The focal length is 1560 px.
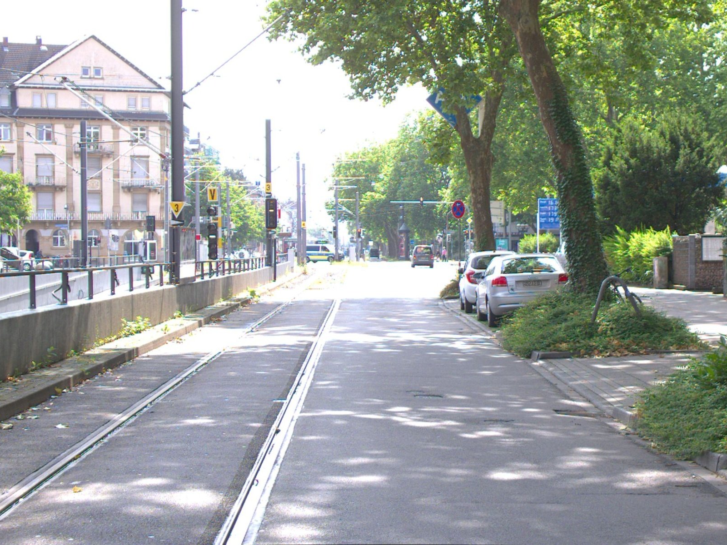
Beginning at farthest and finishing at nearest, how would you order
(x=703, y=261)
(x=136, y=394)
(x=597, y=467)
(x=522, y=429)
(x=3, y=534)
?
(x=703, y=261)
(x=136, y=394)
(x=522, y=429)
(x=597, y=467)
(x=3, y=534)

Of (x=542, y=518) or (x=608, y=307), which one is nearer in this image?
(x=542, y=518)

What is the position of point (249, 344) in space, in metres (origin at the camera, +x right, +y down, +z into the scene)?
(-1.86, 1.17, 25.53)

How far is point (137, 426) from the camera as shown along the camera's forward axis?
44.8ft

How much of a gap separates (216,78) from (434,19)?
17963mm

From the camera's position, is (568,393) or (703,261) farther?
(703,261)

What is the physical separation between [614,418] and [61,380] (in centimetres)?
587

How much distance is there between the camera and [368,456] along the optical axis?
452 inches

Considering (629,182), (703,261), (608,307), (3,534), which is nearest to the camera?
(3,534)

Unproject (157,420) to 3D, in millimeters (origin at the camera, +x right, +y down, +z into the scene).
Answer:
(-1854, 1325, 14024)

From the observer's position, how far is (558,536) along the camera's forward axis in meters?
8.55

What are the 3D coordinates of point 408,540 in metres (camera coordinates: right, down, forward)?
(0.24, 1.42, 8.32)

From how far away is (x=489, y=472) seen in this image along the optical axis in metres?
10.9

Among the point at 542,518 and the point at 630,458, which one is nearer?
the point at 542,518

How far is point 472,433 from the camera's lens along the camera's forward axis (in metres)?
13.3

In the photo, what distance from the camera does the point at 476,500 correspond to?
965 centimetres

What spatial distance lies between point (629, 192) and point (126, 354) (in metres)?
41.7

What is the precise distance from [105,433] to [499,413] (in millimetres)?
4092

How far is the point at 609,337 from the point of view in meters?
21.8

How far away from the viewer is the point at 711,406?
11.7 meters

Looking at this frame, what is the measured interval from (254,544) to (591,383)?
1051 centimetres

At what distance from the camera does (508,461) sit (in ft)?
37.6

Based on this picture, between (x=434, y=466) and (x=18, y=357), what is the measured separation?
21.8 feet
